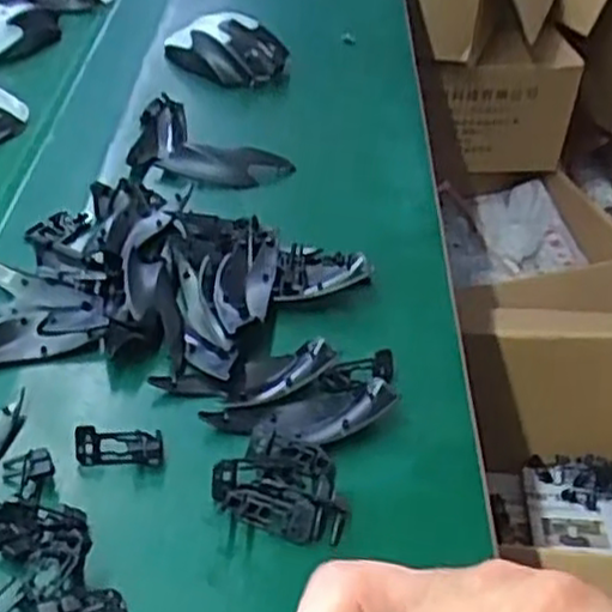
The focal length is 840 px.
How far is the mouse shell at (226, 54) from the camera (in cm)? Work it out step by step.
Edge pixels: (178, 29), (285, 74)
True size ≈ 10.3 cm
Size in pixels = √((285 - 178)² + (74 - 29)²) = 116 px
Distance from the camera = focal length × true size / size in pixels = 840 × 10.3 / 116 = 74.6 cm
